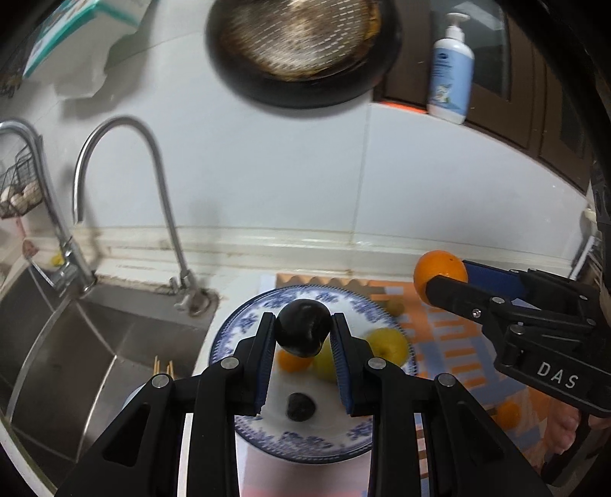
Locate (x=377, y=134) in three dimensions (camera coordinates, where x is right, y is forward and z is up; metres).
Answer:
(0.090, 0.247, 0.153)

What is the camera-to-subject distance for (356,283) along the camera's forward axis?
0.325 m

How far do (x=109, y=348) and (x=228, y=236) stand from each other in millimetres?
253

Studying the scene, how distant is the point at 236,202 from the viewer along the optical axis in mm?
312

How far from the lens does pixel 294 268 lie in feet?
1.153

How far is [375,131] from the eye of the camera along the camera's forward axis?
0.806 feet

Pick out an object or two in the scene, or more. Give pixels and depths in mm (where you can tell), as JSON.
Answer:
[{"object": "blue-and-white plate", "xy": [244, 325], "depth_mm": 255}, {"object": "curved tap", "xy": [156, 155], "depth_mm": 178}, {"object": "dark plum", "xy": [304, 332], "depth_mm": 106}, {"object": "steel sink", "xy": [76, 344]}, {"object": "small orange", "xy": [508, 415]}, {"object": "soap bottle", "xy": [451, 69]}]

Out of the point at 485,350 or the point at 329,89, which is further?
the point at 485,350

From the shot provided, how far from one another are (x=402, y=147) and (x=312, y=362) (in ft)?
0.885

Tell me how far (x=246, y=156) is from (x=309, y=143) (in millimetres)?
81

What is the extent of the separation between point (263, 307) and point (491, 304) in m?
0.240

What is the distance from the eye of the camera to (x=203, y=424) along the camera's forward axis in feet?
0.154

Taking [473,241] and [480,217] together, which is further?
[473,241]

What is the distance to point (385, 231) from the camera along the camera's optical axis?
329 millimetres

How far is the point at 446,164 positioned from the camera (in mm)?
259

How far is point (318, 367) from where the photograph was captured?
0.200 meters

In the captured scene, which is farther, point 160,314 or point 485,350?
point 160,314

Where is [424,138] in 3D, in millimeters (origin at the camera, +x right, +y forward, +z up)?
(156, 243, 154)
